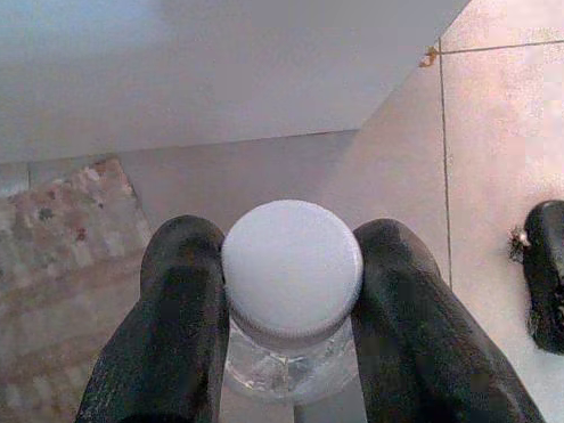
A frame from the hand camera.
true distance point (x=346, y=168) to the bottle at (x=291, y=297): 549 millimetres
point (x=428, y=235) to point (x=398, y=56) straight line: 364 millimetres
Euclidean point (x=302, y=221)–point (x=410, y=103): 570 millimetres
